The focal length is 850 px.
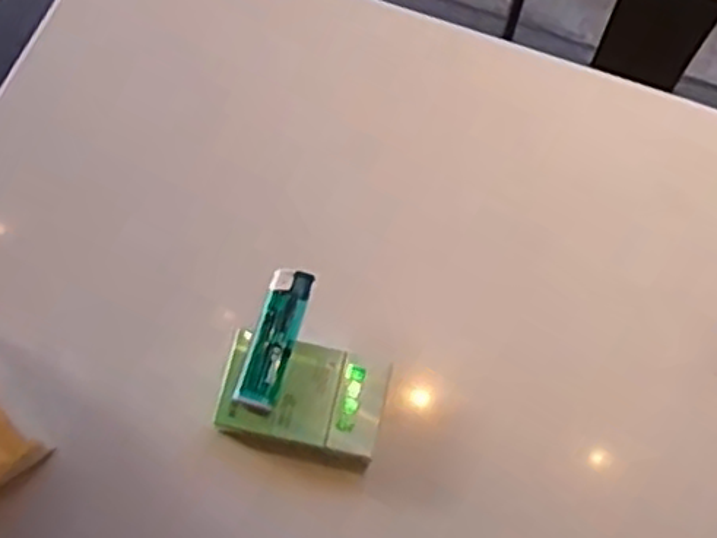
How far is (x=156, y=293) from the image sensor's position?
0.530 metres

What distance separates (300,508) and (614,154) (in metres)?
0.305

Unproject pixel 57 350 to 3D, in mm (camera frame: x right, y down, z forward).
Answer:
(-176, 47, 499)

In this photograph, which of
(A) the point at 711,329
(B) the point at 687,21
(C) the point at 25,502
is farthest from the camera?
(B) the point at 687,21

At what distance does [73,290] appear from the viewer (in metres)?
0.509

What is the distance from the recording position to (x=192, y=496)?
50.9cm

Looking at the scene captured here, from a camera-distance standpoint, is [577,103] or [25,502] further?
[577,103]

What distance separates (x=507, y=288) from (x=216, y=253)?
188 millimetres

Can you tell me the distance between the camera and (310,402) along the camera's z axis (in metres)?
0.470

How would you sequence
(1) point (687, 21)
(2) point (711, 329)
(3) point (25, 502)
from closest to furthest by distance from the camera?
(3) point (25, 502) < (2) point (711, 329) < (1) point (687, 21)

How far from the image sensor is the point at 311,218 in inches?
21.89

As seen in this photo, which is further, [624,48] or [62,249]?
[624,48]

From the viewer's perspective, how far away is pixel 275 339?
479mm

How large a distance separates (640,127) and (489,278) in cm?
14.1

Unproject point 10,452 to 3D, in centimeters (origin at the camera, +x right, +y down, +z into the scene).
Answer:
(-18.4, 9.7, 45.1)

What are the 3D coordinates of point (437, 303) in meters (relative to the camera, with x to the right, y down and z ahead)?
(0.051, 0.022, 0.556)

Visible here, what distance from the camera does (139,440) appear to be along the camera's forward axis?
507 millimetres

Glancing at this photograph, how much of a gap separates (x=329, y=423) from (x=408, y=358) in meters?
0.099

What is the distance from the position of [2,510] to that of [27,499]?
14 millimetres

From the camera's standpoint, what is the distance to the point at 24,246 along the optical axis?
50.5 centimetres

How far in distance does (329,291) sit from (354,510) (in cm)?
13.9

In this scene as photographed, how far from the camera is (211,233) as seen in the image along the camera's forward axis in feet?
1.776
